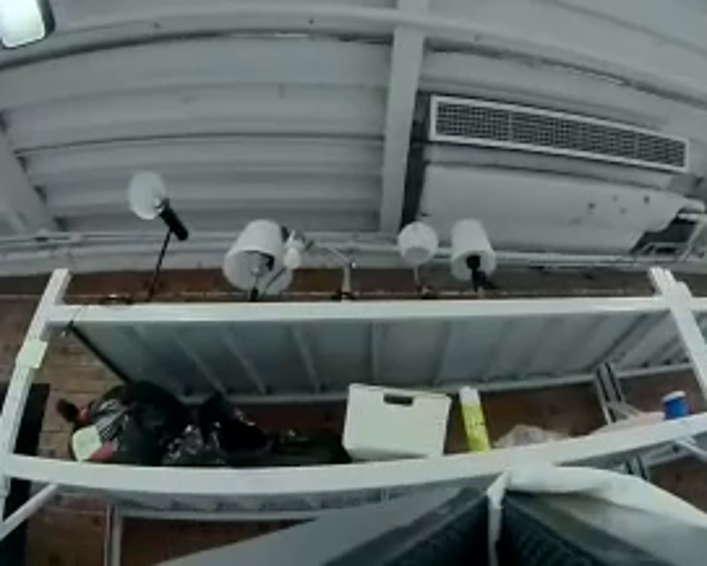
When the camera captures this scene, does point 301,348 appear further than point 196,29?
No

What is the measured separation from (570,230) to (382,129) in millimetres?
1019

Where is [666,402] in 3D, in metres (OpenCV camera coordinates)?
(0.881, 0.358, 0.864)

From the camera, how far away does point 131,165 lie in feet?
6.320

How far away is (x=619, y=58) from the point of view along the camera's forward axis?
1156 mm

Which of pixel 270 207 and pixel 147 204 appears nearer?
pixel 147 204

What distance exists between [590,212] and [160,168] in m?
2.080

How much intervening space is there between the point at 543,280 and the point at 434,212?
28.16 inches

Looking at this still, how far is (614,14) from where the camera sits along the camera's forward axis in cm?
115.2

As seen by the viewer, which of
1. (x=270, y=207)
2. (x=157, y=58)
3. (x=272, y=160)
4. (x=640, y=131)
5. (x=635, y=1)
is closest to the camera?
(x=635, y=1)

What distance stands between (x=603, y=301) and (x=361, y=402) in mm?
766

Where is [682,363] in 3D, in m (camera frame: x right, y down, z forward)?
(1.598, 0.410, 1.471)

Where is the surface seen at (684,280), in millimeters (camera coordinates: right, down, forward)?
(1970, -35, 1819)

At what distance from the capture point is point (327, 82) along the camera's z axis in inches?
61.75

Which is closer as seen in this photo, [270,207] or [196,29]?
[196,29]

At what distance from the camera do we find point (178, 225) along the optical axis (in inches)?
56.52

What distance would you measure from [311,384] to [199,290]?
78.6cm

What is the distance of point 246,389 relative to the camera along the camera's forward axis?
1491mm

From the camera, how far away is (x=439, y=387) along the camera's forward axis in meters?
1.474

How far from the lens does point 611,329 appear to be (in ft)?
3.787

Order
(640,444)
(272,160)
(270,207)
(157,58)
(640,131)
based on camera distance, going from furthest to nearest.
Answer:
(270,207) → (272,160) → (157,58) → (640,131) → (640,444)

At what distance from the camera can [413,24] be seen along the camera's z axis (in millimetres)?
1160

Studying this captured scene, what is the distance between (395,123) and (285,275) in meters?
0.727
